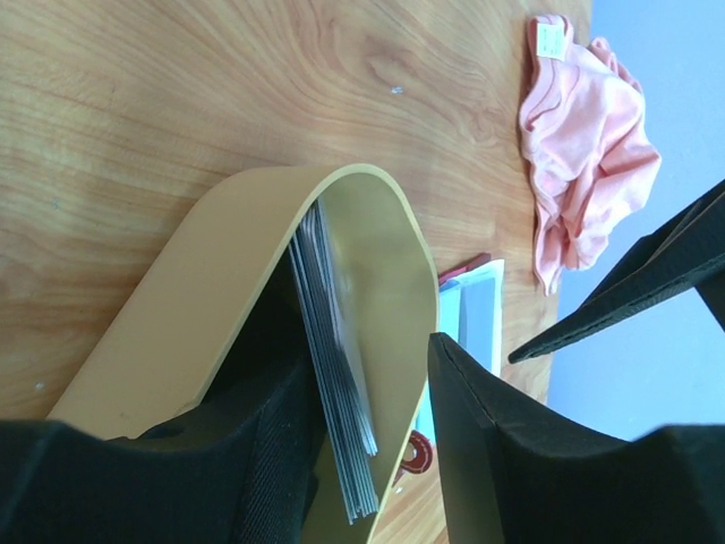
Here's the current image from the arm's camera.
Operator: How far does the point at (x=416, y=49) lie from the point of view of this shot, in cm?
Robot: 24.0
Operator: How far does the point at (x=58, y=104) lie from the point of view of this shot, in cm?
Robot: 10.5
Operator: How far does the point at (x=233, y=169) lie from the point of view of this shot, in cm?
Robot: 14.9
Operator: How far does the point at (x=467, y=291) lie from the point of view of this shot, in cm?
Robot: 31.4
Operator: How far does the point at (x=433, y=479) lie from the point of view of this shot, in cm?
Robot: 33.2
